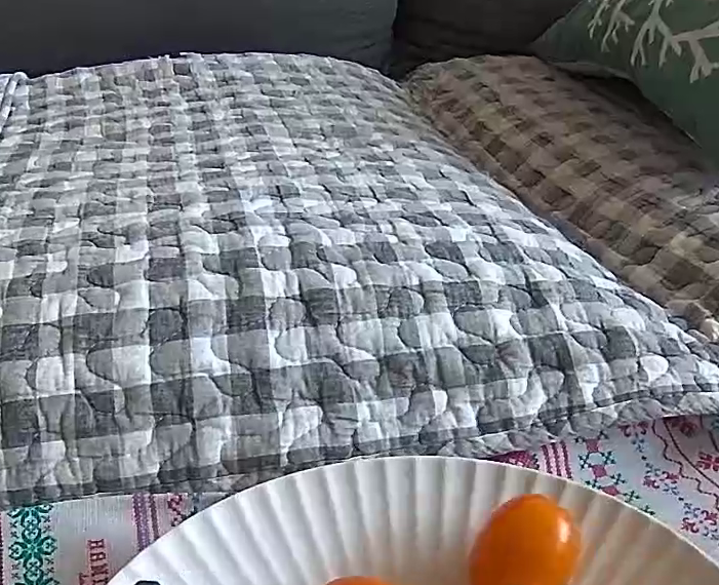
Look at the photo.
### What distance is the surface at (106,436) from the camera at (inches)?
10.7 in

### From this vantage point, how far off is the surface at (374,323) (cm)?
30.6 cm

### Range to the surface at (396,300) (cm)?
31.7 cm

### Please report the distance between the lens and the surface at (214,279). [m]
0.316 m

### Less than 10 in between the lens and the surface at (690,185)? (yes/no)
no

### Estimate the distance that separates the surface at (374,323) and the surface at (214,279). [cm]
6.9 cm

